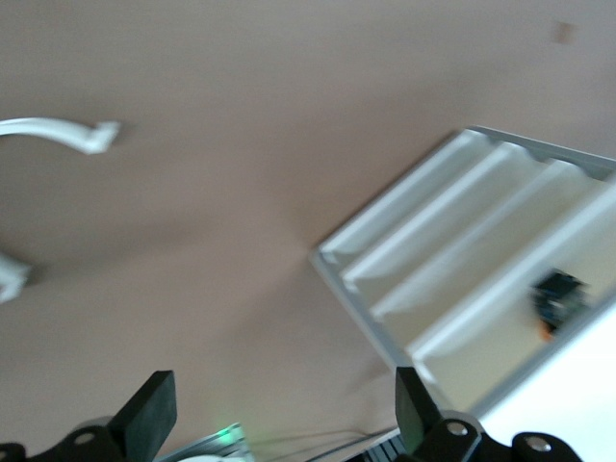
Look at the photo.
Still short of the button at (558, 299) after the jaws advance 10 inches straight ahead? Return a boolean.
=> False
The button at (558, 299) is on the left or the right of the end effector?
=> Right
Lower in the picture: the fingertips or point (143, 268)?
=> The fingertips
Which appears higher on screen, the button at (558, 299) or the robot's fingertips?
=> The button at (558, 299)
